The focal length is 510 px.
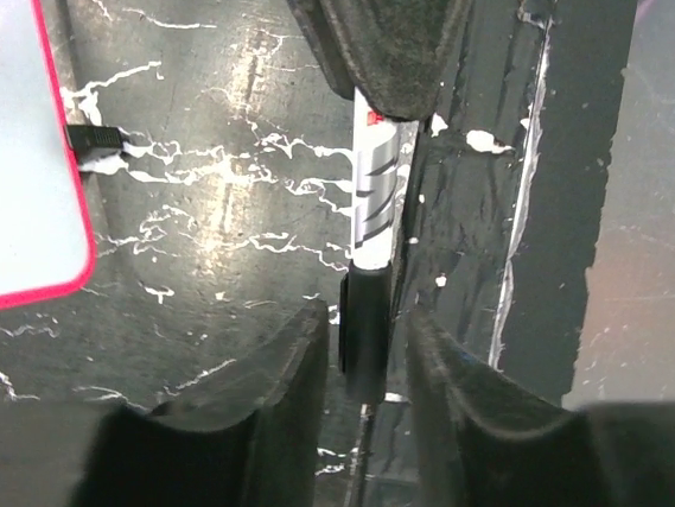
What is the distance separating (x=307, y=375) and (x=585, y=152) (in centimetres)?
27.9

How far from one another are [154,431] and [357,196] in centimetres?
8.2

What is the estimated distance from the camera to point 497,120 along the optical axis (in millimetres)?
313

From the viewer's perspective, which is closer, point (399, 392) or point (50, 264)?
point (50, 264)

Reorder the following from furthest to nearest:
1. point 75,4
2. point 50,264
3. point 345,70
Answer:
point 75,4 → point 50,264 → point 345,70

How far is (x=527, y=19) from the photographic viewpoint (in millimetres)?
312

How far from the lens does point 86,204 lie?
1.001 feet

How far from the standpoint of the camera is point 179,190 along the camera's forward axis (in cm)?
30.6

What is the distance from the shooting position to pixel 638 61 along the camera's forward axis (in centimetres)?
31.4

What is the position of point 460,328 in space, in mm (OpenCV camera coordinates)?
(77, 46, 313)

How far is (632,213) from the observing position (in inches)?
12.38

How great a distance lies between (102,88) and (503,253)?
0.258 metres

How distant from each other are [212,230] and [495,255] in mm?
172

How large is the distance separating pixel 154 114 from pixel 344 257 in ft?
0.454

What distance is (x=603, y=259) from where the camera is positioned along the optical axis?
1.030ft

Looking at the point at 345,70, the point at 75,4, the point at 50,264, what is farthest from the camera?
the point at 75,4

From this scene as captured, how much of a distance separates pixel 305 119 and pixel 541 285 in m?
0.178

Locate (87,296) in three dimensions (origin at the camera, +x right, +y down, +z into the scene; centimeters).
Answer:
(-14.4, 2.5, 30.5)

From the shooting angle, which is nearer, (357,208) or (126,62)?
(357,208)

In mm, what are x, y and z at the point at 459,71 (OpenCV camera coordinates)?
(76, -113, 312)

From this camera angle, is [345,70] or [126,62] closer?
[345,70]

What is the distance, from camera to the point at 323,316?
0.436 feet

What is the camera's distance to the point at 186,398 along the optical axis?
80 millimetres
